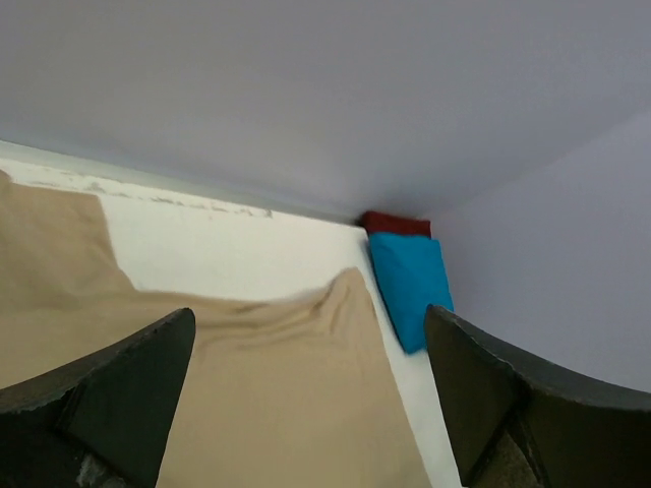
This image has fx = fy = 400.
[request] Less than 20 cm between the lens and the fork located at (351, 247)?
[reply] I don't see a fork.
